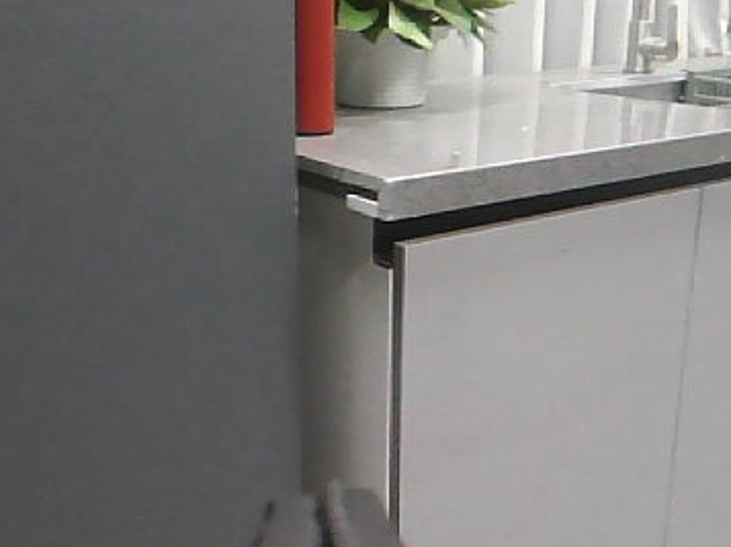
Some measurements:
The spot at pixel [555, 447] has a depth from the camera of 126 centimetres.
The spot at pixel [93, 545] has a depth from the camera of 81 centimetres.
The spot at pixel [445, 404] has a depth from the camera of 112 centimetres.
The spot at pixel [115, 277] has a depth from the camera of 78 centimetres.
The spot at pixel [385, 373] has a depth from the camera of 105 centimetres.
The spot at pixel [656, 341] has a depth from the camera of 135 centimetres.
